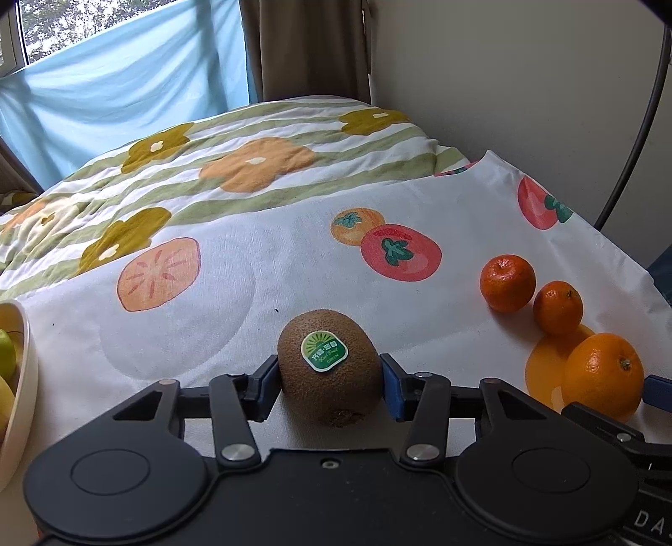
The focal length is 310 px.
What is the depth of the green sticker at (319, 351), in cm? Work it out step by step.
Actual span ≈ 1.7 cm
Edges: (307, 362), (337, 337)
Span in pixels = sqrt((337 - 307)^2 + (362 - 337)^2) = 39 px
Distance from the camera = focal length * actual span / span in pixels = 310 * 1.7 / 39 = 13.5 cm
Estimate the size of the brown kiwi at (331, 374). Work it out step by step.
Actual span ≈ 5.5 cm
Edges: (320, 309), (340, 426)
Span in pixels = sqrt((340 - 320)^2 + (426 - 309)^2) = 119 px
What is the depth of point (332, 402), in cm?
12.3
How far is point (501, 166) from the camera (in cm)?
28.1
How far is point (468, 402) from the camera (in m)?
0.091
